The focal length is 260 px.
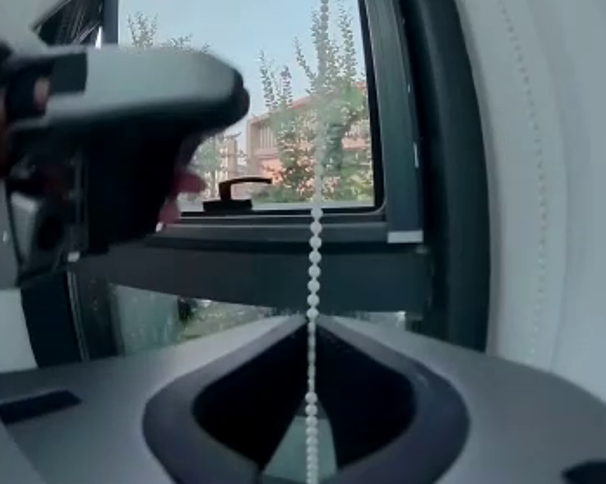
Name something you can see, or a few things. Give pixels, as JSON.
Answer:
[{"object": "bead chain", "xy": [318, 183]}]

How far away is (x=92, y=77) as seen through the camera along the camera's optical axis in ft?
0.24

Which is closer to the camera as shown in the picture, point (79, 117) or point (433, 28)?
point (79, 117)

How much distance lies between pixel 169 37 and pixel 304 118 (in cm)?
38.9

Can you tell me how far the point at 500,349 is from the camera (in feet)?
0.55

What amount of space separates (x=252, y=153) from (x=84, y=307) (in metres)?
0.55

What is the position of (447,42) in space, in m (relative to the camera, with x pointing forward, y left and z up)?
(0.162, -0.123, 0.164)

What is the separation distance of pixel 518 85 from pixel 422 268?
7.09 inches

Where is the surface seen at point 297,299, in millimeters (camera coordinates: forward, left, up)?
(283, 6, -61)

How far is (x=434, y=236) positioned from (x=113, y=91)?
0.814 feet

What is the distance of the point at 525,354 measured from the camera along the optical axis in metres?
0.13

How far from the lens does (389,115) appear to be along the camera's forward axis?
0.22 metres

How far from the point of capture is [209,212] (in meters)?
0.56

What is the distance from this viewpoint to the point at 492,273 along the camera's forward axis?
0.590 feet

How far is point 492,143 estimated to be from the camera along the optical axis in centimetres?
15.8

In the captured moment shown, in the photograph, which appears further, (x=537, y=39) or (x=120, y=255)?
(x=120, y=255)

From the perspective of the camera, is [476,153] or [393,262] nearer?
[476,153]

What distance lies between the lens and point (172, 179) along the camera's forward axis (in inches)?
5.17
